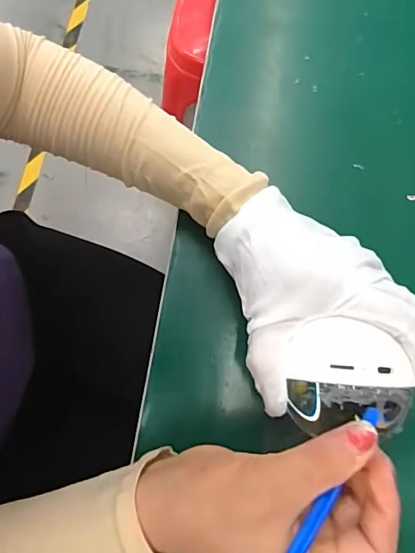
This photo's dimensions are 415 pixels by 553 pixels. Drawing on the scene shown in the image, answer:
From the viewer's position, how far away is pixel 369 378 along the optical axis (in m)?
0.237

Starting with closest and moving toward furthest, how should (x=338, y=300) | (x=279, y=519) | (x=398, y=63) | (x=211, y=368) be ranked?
(x=279, y=519) < (x=338, y=300) < (x=211, y=368) < (x=398, y=63)

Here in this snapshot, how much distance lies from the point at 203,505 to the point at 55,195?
3.482 ft

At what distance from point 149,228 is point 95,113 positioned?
865 millimetres

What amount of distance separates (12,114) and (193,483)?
0.254m

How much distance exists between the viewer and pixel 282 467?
0.218 m

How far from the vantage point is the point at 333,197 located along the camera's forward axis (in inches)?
13.45

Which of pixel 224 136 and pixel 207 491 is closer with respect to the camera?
pixel 207 491

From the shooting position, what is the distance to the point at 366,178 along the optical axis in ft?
1.123

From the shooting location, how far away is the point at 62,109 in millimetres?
290

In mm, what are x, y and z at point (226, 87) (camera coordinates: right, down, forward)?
(16, -159, 350)

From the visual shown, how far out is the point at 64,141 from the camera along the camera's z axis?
0.302 metres

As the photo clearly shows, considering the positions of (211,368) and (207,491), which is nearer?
(207,491)

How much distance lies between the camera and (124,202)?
45.73 inches

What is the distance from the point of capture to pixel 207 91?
0.349 metres

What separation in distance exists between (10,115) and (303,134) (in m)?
0.220

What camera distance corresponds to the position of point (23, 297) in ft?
1.357

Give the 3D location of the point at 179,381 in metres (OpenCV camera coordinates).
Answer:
(-0.019, 0.066, 0.320)

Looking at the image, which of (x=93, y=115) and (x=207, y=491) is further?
(x=93, y=115)

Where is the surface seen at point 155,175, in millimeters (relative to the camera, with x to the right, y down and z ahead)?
(-34, -69, 289)

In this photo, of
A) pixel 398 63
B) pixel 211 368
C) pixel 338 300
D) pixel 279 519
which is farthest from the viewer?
pixel 398 63

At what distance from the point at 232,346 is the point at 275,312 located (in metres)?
0.072

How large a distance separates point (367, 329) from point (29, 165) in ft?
3.594
